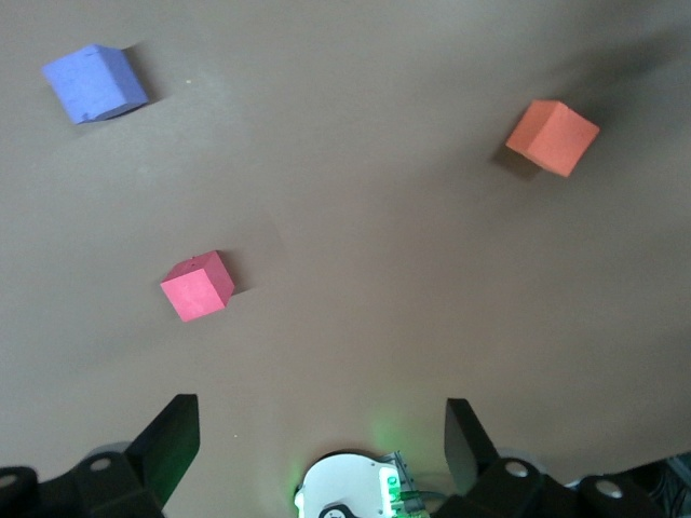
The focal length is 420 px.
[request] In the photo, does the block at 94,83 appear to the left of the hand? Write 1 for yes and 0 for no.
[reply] 1
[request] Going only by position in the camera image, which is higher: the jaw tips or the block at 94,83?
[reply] The block at 94,83.
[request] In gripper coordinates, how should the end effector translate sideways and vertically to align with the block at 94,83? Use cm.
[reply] Left by 24.6 cm and up by 22.1 cm.
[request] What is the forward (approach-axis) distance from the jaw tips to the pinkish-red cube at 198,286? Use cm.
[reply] 34.7 cm.
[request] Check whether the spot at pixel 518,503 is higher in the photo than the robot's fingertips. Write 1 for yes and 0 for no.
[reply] 0.
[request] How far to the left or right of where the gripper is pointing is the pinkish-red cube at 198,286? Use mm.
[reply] Left by 174 mm.
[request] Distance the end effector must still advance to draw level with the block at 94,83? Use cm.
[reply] 27.3 cm.
